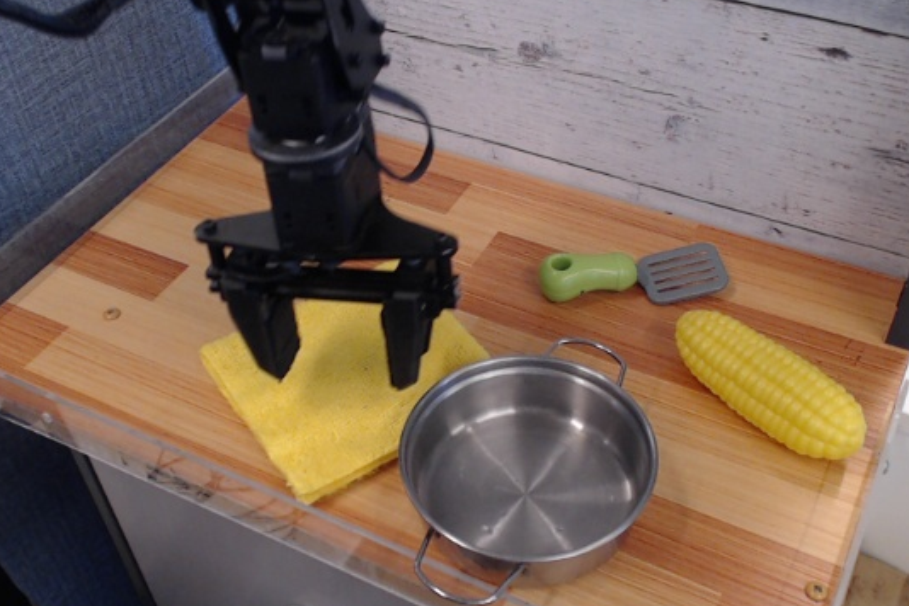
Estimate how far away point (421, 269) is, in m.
0.386
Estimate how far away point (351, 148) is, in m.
0.355
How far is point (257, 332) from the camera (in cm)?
41.1
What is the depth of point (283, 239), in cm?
38.0
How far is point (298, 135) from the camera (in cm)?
34.9
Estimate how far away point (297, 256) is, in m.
0.382
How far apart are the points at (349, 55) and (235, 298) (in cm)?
11.3
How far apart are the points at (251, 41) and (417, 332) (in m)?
0.121
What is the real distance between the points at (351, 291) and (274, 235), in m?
0.036
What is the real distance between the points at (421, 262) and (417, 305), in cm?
1.7
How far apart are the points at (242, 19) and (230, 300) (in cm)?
10.8
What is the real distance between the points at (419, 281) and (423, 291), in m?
0.004
